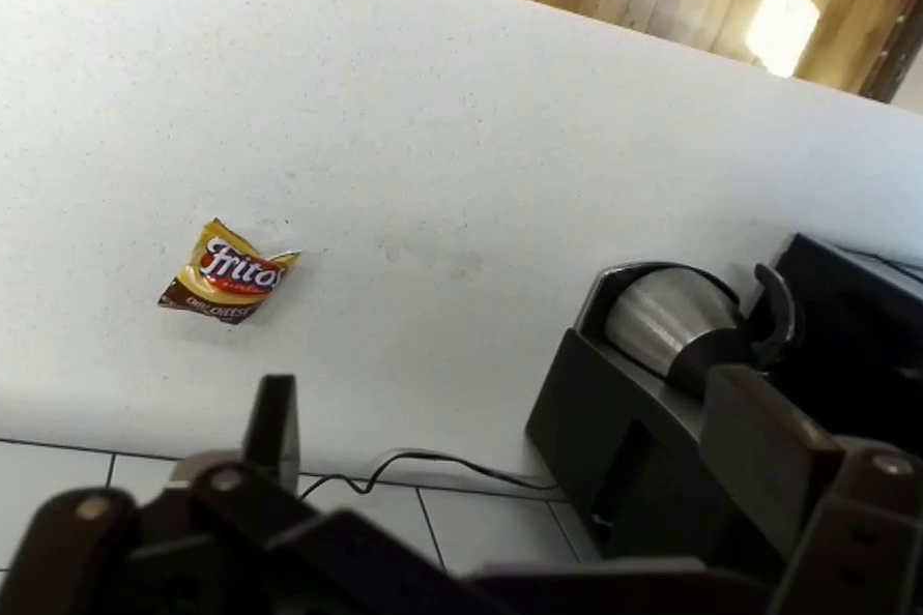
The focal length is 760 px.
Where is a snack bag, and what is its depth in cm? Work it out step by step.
Location: (229, 277)
Opposite edges: (191, 255), (263, 300)
Size in pixels = √((263 - 191)² + (300 - 255)²) = 85 px
Actual size ≈ 9.2 cm
Depth = focal length · actual size / size in pixels = 760 · 9.2 / 85 = 82.3 cm
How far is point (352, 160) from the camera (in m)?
0.817
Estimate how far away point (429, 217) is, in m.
0.861
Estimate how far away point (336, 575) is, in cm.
8.7
